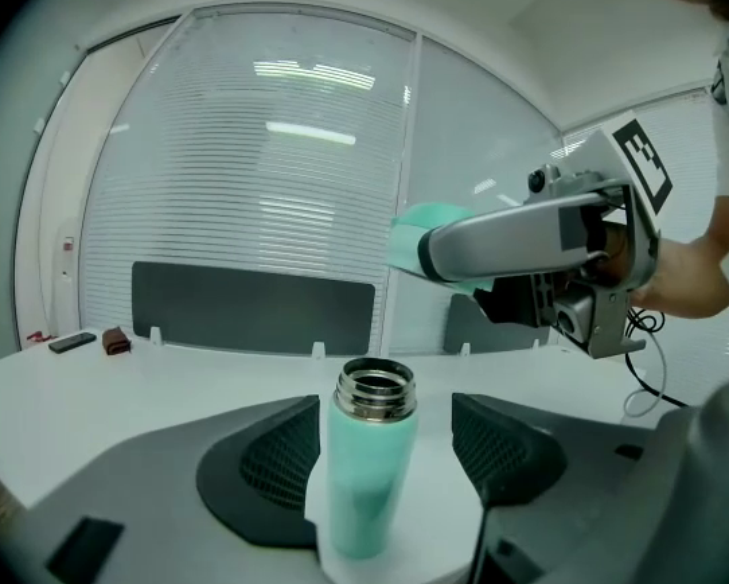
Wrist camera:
Would the lid at pixel <406, 245> be more than 0.24 m from the camera in this shot?
no
Say which is nearer to the lens: the teal bottle at pixel <366, 477> or the spot at pixel <262, 299>.
It looks like the teal bottle at pixel <366, 477> is nearer.
What's the depth of the spot at pixel <386, 363> in this frame (meters)?
0.137 m or so.
What's the straight distance from the lid at pixel <406, 245> over to the spot at pixel <308, 460> (meters)?
roughly 0.116 m
camera to the spot at pixel <346, 440> distance pls
Report lengths in meters.
Looks like 0.113 m.
